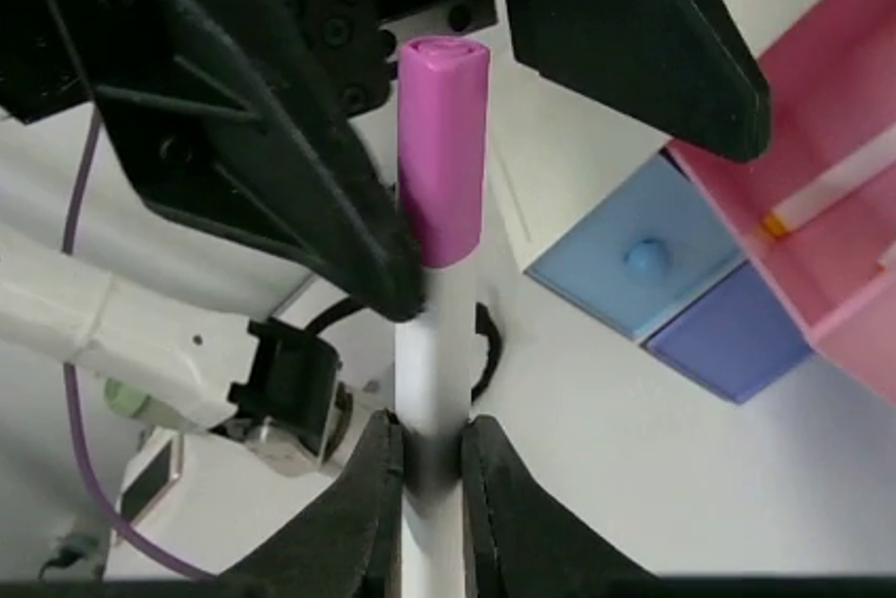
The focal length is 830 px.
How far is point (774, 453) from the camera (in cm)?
40.9
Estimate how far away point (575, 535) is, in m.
0.090
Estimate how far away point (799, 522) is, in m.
0.384
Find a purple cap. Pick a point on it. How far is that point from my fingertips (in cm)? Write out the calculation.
Where the fingertips would meet: at (437, 431), depth ≈ 14.9 cm
Purple cap: at (444, 72), depth ≈ 10.7 cm
Ahead = object depth - fingertip depth = 10.7 - 14.9 = -4.2 cm
Right of the fingertips ≈ 0.2 cm
Down from the fingertips ≈ -5.2 cm
Total distance = sqrt(ahead^2 + right^2 + down^2) = sqrt((-4.2)^2 + 0.2^2 + (-5.2)^2) = 6.7 cm
